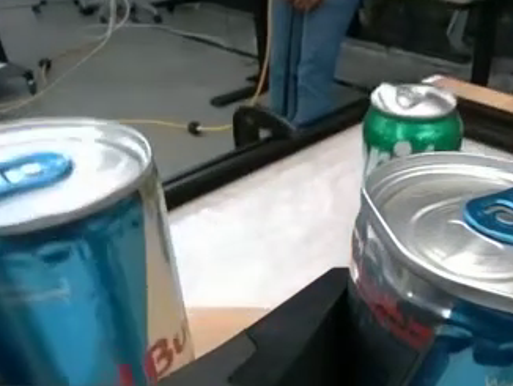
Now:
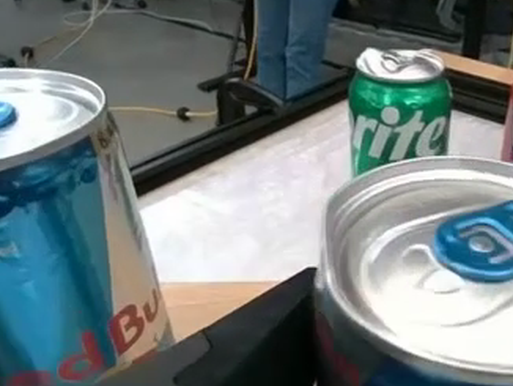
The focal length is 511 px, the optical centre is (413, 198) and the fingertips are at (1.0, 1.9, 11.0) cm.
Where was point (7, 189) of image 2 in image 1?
[67, 238]
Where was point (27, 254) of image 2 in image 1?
[77, 294]
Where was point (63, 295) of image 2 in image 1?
[104, 331]
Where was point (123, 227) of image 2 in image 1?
[160, 267]
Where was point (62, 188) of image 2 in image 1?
[113, 235]
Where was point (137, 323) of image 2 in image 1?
[167, 355]
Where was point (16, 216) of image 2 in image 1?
[72, 262]
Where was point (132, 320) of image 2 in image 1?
[163, 352]
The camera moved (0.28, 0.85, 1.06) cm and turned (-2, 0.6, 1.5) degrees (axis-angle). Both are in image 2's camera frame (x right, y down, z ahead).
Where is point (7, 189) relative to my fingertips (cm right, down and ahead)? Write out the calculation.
Match in image 1: (67, 238)
Lens distortion: small
Corrected for the turn = (67, 238) rotated by (2, -0.6, -1.5) degrees = (61, 229)
Parallax in x = 61 - 7 = 54 px
Pixels from centre = 61 - 413 = -352 px
Depth = (focal length · move right - pixels from centre · move ahead) / parallax = (511 · 0.28 - (-352) · 1.06) / 54 = (143.08 - (-373.12)) / 54 = 516.2 / 54 = 9.6 cm
Right of the camera = (x - centre x) · depth / focal length = (7 - 413) · 9.6 / 511 = -7.6 cm
Down from the camera = (y - centre y) · depth / focal length = (189 - 198) · 9.6 / 511 = -0.2 cm
Offset = (right, down, depth) - fingertips = (-7.6, -0.2, 9.6) - (1.0, 1.9, 11.0) = (-8.6, -2.1, -1.4) cm
Would closing now pinch that exact spot? no
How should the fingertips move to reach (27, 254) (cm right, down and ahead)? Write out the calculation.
Match in image 1: (77, 294)
Lens distortion: small
Corrected for the turn = (77, 294) rotated by (2, -0.6, -1.5) degrees = (74, 285)
Parallax in x = 74 - 27 = 47 px
Pixels from centre = 74 - 413 = -339 px
Depth = (focal length · move right - pixels from centre · move ahead) / parallax = (511 · 0.28 - (-339) · 1.06) / 47 = (143.08 - (-359.34)) / 47 = 502.42 / 47 = 10.7 cm
Right of the camera = (x - centre x) · depth / focal length = (27 - 413) · 10.7 / 511 = -8.1 cm
Down from the camera = (y - centre y) · depth / focal length = (254 - 198) · 10.7 / 511 = 1.2 cm
Offset = (right, down, depth) - fingertips = (-8.1, 1.2, 10.7) - (1.0, 1.9, 11.0) = (-9.1, -0.7, -0.3) cm
Would closing now pinch that exact spot? no
